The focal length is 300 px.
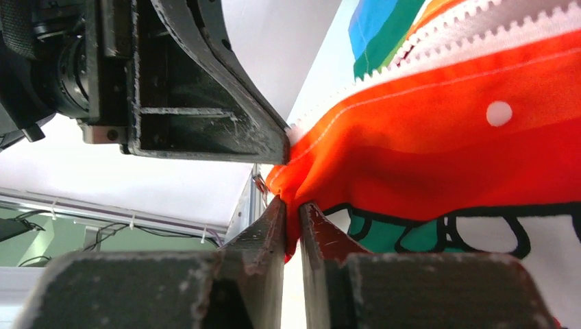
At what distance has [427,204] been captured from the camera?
5.00 inches

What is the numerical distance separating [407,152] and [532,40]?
0.055 m

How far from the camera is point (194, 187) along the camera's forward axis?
0.649 metres

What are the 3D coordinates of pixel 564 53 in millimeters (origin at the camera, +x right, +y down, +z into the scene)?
(87, -36, 94)

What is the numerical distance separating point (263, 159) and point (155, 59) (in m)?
0.079

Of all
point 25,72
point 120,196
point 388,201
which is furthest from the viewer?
point 120,196

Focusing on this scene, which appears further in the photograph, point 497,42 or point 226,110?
point 226,110

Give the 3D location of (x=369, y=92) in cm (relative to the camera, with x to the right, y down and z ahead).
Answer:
(3.2, -3.0, 12.2)

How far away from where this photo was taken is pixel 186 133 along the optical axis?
0.153m

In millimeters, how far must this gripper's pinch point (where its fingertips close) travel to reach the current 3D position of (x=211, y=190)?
540

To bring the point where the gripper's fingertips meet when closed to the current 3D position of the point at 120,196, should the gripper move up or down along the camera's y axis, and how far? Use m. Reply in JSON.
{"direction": "down", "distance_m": 0.051}

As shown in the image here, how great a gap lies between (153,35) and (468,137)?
0.502 feet

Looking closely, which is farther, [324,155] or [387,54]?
[387,54]

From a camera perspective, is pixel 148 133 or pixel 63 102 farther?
pixel 63 102

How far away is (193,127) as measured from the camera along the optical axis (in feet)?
0.496

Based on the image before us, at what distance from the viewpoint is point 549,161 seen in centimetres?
9.8

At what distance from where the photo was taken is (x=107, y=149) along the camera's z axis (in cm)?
56.6

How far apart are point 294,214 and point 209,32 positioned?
10.8cm

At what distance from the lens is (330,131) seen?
0.417 feet

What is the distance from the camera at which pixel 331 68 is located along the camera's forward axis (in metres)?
0.319

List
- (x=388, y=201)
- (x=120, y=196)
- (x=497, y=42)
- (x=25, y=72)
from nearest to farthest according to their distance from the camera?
(x=497, y=42) < (x=388, y=201) < (x=25, y=72) < (x=120, y=196)

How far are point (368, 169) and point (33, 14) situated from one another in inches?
8.50

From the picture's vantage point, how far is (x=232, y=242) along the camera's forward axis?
88 millimetres

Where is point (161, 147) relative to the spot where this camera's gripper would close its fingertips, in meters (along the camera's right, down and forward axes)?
(-0.069, -0.027, 0.007)

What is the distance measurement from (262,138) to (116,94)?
0.278 feet

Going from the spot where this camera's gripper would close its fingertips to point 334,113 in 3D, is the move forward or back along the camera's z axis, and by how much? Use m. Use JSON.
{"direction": "back", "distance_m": 0.022}

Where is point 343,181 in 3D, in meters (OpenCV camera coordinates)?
(0.023, 0.007, 0.132)
